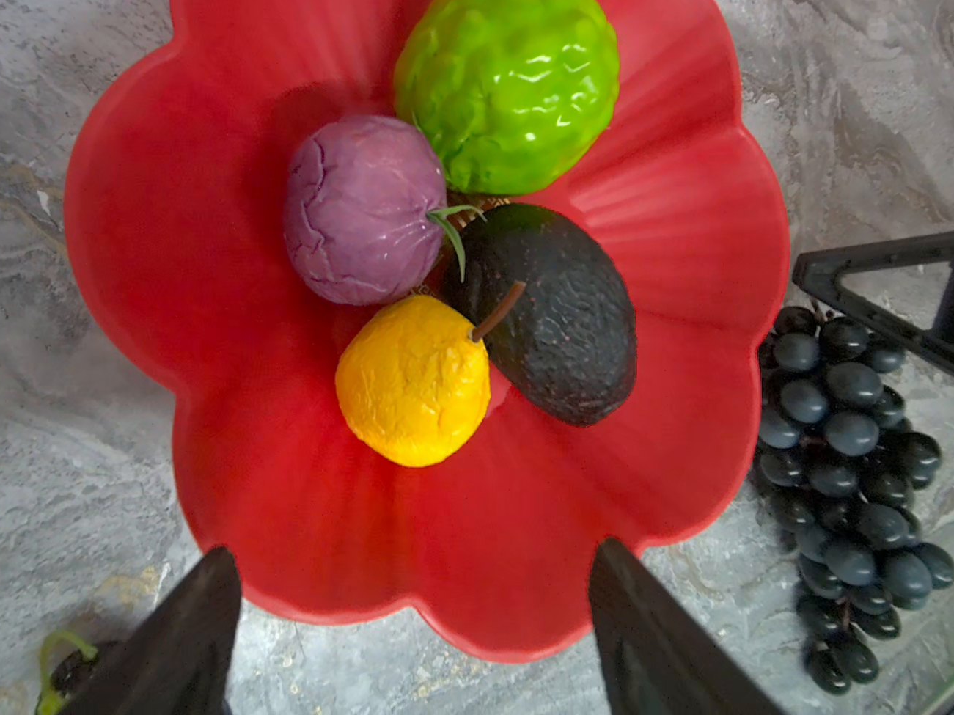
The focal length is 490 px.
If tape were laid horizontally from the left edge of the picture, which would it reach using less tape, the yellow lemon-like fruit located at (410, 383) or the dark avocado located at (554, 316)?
the yellow lemon-like fruit
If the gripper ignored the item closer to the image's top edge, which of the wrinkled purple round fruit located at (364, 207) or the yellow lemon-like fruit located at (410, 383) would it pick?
the yellow lemon-like fruit
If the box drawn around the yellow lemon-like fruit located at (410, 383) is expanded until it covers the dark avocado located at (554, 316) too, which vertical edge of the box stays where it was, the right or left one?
left
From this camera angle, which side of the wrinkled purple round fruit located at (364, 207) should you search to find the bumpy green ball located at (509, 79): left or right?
right
